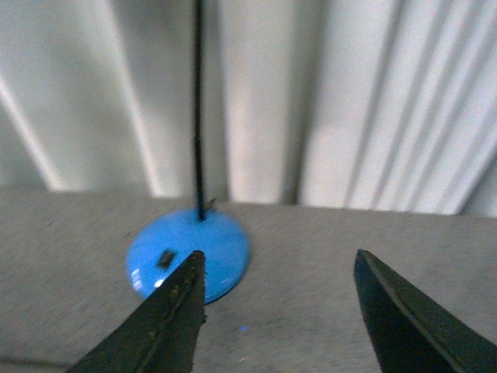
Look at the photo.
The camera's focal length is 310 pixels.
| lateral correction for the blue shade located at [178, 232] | left: 9.0 cm |
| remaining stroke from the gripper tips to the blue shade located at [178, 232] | 21.2 cm |
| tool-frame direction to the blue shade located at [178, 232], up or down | down |
